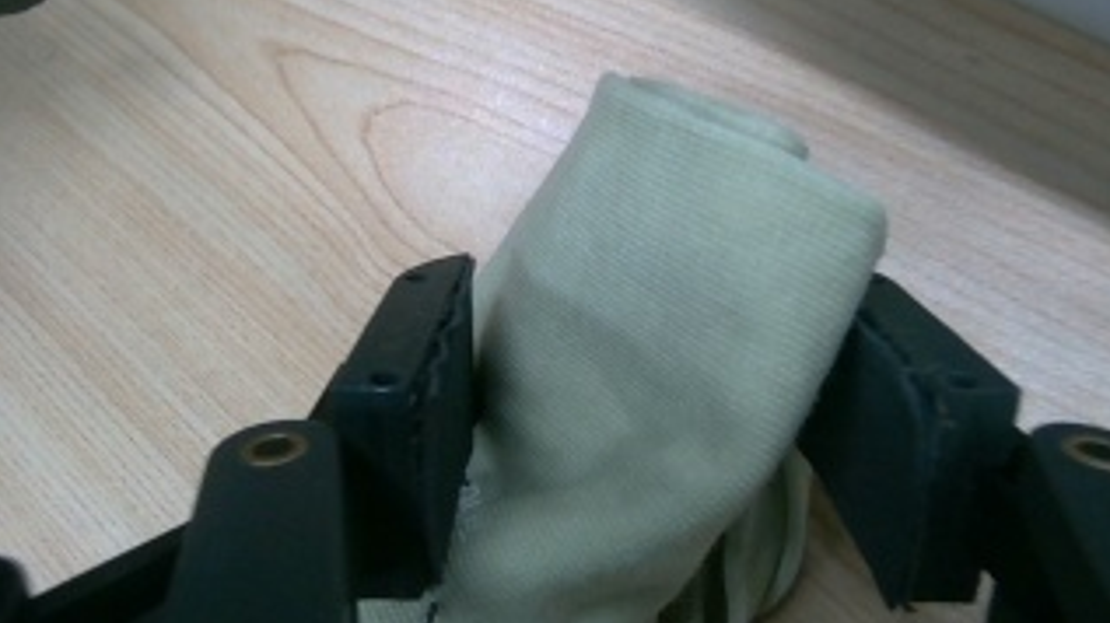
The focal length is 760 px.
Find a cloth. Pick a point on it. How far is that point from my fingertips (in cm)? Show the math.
Where the fingertips would meet: at (629, 309), depth ≈ 11.2 cm
Cloth: at (677, 274), depth ≈ 8.0 cm
Forward = object depth - fingertip depth = 8.0 - 11.2 = -3.2 cm
Right of the fingertips ≈ 0.3 cm
Down from the fingertips ≈ -0.6 cm
Total distance = sqrt(forward^2 + right^2 + down^2) = sqrt((-3.2)^2 + 0.3^2 + (-0.6)^2) = 3.3 cm
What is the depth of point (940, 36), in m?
0.126
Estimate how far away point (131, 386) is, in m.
0.148
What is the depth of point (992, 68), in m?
0.123
